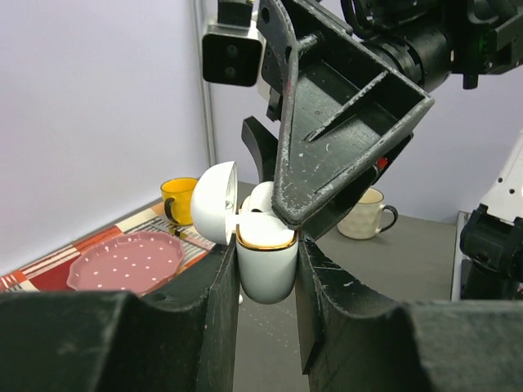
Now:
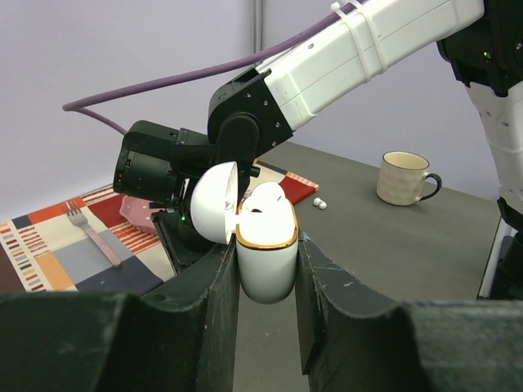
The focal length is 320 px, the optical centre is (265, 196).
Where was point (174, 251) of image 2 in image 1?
hidden
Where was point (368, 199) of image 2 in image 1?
[330, 236]
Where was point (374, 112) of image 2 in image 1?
hidden
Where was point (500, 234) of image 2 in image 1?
[458, 258]
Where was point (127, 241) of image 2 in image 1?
hidden
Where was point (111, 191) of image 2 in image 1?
[58, 258]
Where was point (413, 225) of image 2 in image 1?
[377, 259]
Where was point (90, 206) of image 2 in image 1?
[32, 279]
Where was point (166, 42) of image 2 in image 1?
[110, 96]
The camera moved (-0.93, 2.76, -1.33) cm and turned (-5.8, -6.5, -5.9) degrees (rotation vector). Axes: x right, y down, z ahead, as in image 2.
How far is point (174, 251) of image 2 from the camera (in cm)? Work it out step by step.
Same point in image 1: hidden, so can't triangulate
Depth by eye ≈ 35.4 cm
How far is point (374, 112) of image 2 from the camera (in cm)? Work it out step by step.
Same point in image 1: hidden, so can't triangulate
Depth by eye ≈ 82.0 cm
